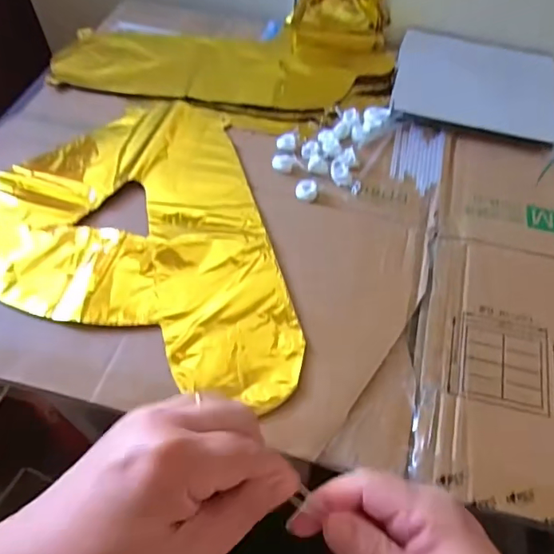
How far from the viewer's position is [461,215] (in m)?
0.502

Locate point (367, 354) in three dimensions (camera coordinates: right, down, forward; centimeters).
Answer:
(7.6, 6.5, 40.7)

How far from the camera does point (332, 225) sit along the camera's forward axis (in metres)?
0.483

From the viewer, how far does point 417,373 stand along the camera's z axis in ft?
1.321

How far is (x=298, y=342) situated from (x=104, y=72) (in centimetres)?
43.3

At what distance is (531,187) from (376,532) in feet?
1.435

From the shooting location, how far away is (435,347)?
0.415 metres

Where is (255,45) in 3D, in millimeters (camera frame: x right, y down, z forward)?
(-28, -313, 691)

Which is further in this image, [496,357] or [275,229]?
[275,229]

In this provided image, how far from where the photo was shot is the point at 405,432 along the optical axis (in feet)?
1.223

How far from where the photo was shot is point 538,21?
0.654 m

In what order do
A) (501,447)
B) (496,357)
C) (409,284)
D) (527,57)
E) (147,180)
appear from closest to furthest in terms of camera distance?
(501,447) < (496,357) < (409,284) < (147,180) < (527,57)

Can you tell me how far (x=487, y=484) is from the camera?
0.352 metres

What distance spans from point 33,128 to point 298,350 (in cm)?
40.4

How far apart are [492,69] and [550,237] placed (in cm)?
30.1

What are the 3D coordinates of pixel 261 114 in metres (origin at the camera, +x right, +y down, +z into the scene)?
(-0.017, -0.189, 0.592)

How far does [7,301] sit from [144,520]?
30.9 cm

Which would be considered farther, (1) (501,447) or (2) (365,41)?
(2) (365,41)

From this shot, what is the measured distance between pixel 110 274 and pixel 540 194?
1.458 feet

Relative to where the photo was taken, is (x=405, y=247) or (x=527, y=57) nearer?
(x=405, y=247)

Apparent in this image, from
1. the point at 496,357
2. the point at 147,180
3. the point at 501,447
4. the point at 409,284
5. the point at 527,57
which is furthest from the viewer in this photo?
the point at 527,57

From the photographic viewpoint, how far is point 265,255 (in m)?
0.461

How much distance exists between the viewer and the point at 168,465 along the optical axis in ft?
0.634
